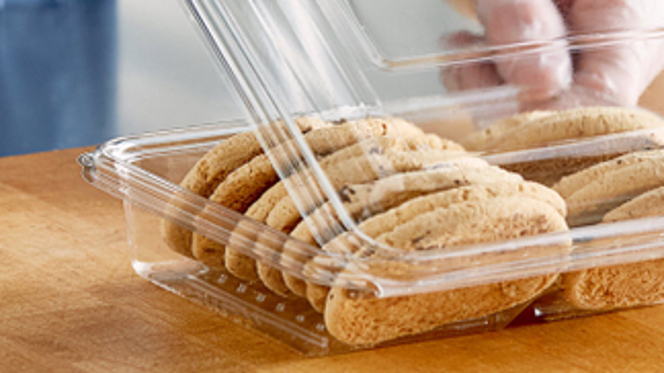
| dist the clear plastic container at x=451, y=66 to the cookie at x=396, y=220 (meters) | 0.087 |
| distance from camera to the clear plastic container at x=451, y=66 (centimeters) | 74.5 |
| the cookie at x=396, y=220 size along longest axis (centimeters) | 6.9 |
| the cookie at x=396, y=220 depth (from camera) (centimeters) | 67.0 |
